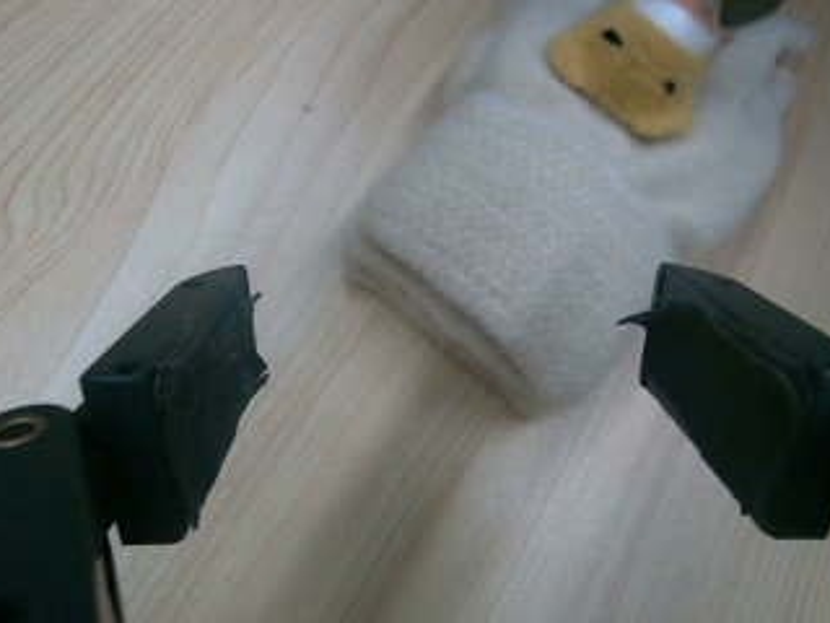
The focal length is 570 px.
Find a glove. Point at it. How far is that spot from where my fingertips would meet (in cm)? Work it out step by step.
Where the fingertips would meet: pixel (437, 287), depth ≈ 10.8 cm
Glove: pixel (525, 219), depth ≈ 13.6 cm
Forward = object depth - fingertip depth = 13.6 - 10.8 = 2.8 cm
Right of the fingertips ≈ 2.2 cm
Down from the fingertips ≈ -1.8 cm
Total distance = sqrt(forward^2 + right^2 + down^2) = sqrt(2.8^2 + 2.2^2 + (-1.8)^2) = 4.0 cm
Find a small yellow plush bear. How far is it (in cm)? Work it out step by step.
Location: (628, 58)
Edge pixels: (553, 70), (704, 70)
Size in the image = 704 - 553 = 151 px
True size ≈ 3.6 cm
Distance = focal length * true size / size in the image = 570 * 3.6 / 151 = 13.6 cm
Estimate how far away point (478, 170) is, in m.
0.140
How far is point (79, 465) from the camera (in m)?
0.064
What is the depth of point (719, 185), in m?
0.146
